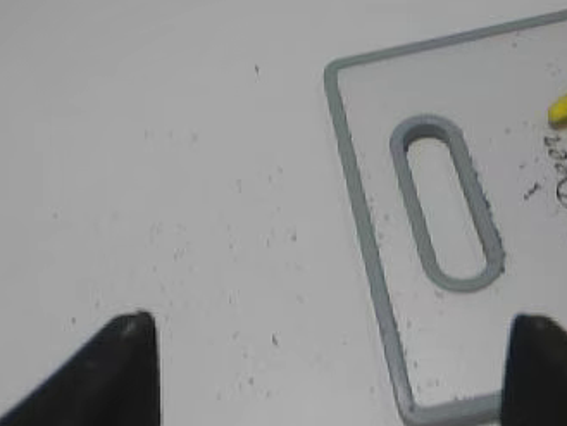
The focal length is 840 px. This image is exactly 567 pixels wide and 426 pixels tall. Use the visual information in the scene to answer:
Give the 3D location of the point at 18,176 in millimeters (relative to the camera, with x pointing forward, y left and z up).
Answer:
(507, 156, 22)

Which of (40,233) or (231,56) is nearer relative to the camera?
(40,233)

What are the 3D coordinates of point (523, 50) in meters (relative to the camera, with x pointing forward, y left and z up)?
(0.486, -0.140, 0.095)

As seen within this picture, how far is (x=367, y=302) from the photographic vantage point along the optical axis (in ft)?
1.380

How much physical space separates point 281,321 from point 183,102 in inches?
6.52

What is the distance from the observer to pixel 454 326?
399 millimetres

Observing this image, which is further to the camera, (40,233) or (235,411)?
(40,233)

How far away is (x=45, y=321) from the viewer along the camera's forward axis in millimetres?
448

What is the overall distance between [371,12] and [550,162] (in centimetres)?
16.2

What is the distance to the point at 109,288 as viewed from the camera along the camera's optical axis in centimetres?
45.2

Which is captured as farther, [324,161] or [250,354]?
[324,161]

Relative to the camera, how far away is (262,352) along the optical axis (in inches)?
16.39

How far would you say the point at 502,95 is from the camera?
47.0 cm

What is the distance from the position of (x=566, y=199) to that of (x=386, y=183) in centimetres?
9.2

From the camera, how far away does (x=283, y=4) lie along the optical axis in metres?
0.552

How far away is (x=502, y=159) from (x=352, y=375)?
0.463ft

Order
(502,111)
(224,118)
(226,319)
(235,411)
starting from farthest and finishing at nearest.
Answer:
(224,118) → (502,111) → (226,319) → (235,411)

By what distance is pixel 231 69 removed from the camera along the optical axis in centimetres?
52.6

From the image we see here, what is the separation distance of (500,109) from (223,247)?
17.1 centimetres

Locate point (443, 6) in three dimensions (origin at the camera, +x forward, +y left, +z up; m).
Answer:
(0.526, -0.102, 0.131)

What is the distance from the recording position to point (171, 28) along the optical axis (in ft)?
1.827

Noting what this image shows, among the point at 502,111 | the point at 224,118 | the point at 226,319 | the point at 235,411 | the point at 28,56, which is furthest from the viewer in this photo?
the point at 28,56

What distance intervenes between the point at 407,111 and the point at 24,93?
24.7 centimetres
